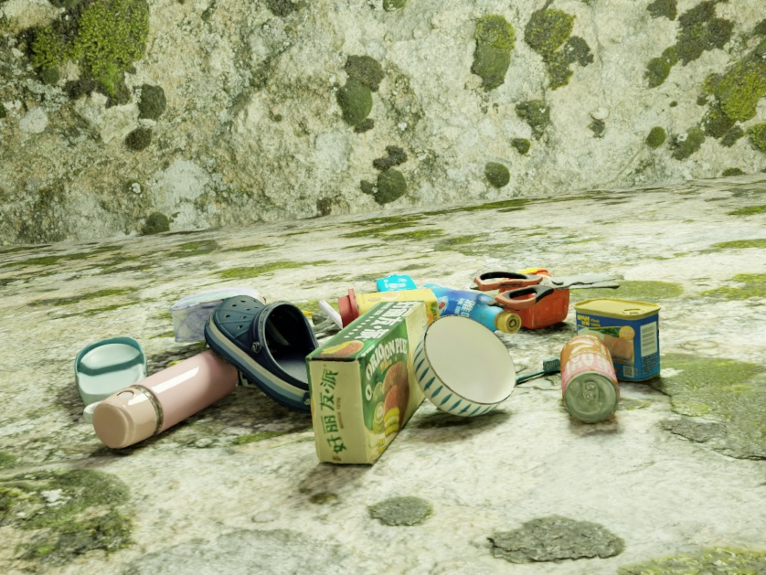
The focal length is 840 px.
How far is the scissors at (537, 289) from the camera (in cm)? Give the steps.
Opposite edges: (476, 285), (619, 285)
True size across the view ~ 20.6 cm
Apparent size = 619 - 476 = 143 px
Distance from the camera = focal length * true size / apparent size = 840 * 20.6 / 143 = 121.0 cm
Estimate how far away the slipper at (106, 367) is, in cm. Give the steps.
Opposite edges: (75, 381), (144, 353)
True size across the view ~ 10.2 cm
Apparent size = sqrt((144 - 75)**2 + (381 - 353)**2) = 74 px
Distance from the camera = focal length * true size / apparent size = 840 * 10.2 / 74 = 115.8 cm
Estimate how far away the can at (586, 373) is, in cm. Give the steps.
Opposite edges: (584, 335), (593, 423)
True size across the view ~ 9.7 cm
Apparent size = sqrt((593 - 584)**2 + (423 - 335)**2) = 88 px
Distance from the camera = focal length * true size / apparent size = 840 * 9.7 / 88 = 92.6 cm
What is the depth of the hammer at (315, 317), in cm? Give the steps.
Opposite edges: (173, 323), (342, 325)
True size across the view ~ 25.7 cm
Apparent size = sqrt((342 - 173)**2 + (325 - 323)**2) = 169 px
Distance from the camera = focal length * true size / apparent size = 840 * 25.7 / 169 = 127.7 cm
